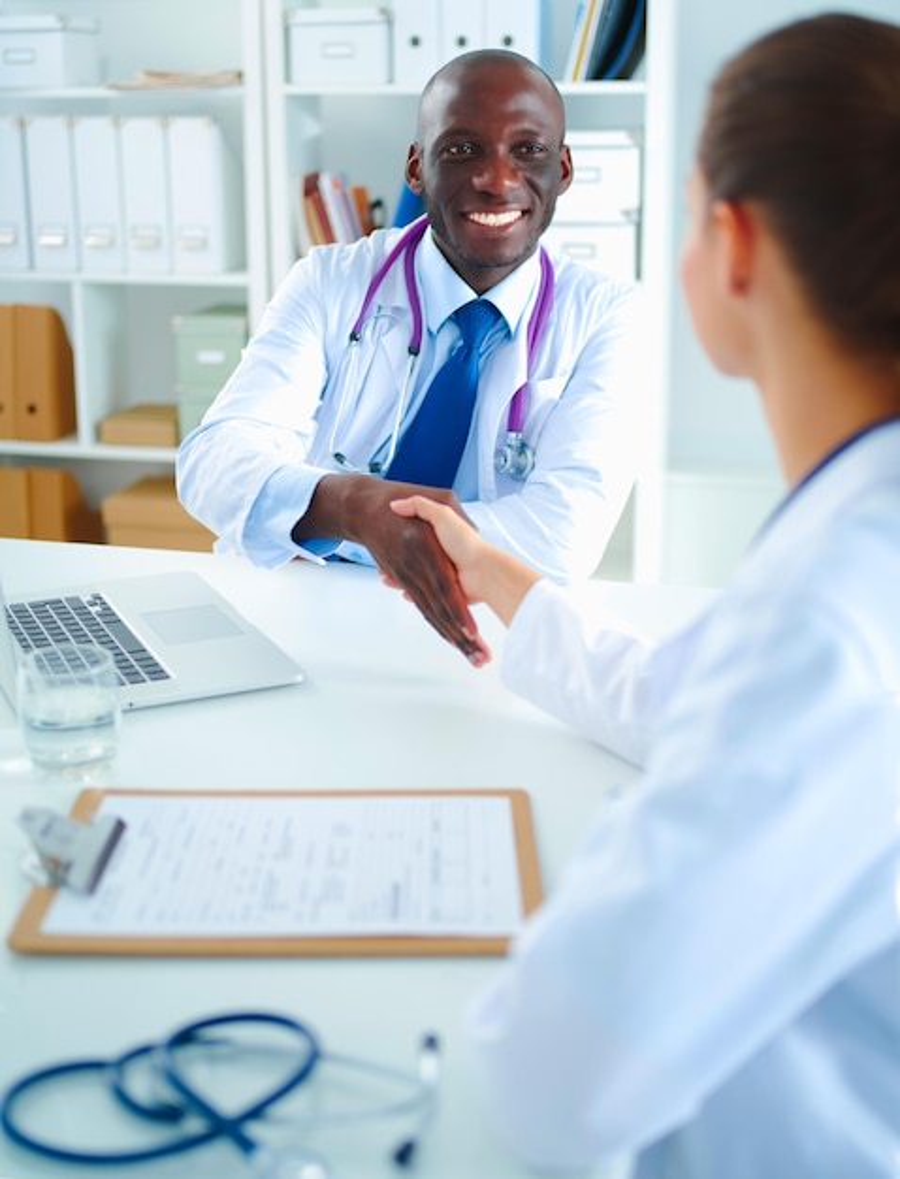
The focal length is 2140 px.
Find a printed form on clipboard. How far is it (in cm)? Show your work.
Pixel: (298, 876)
Edge pixels: (31, 895), (535, 861)
Size in pixels = √((535 − 31)² + (895 − 861)²) = 505 px
Physical size ≈ 31.9 cm
Depth = focal length × physical size / size in pixels = 2140 × 31.9 / 505 = 135.2 cm
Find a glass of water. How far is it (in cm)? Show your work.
Pixel: (70, 709)
Edge pixels: (64, 645), (78, 776)
Size in pixels = √((78 − 64)² + (776 − 645)²) = 132 px
Physical size ≈ 9.2 cm
Depth = focal length × physical size / size in pixels = 2140 × 9.2 / 132 = 149.2 cm
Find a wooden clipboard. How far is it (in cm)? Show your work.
Pixel: (283, 944)
Edge pixels: (12, 929), (539, 884)
Size in pixels = √((539 − 12)² + (929 − 884)²) = 529 px
Physical size ≈ 31.9 cm
Depth = focal length × physical size / size in pixels = 2140 × 31.9 / 529 = 129.0 cm
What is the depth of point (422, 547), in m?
1.699
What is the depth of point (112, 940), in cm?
129.2
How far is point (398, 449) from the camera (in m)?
2.109
